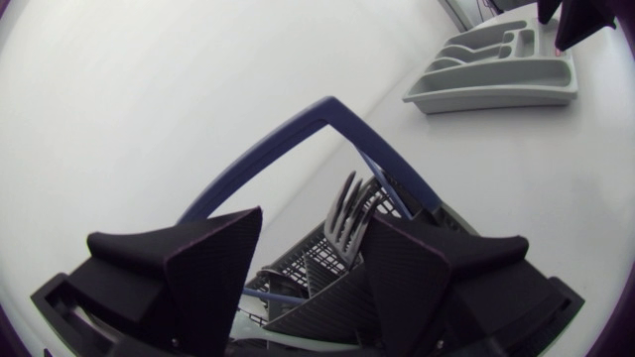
Which is farther away in this picture, the spot at 205,139 or the spot at 378,269?
the spot at 205,139
what is distance of the blue handle at 288,144 to the camera
around 9.9 cm
Range to the spot at 497,161?
around 20.9 cm
Is the separation between the spot at 348,138 and the camera under 4 cm?
no
Is the spot at 153,99 at less than 40 cm from the camera?
no
I want to know how far the spot at 155,203 is from the camera.
around 56.0 cm
Checking: how far is the spot at 190,172 from my camera right now?
around 58.6 cm
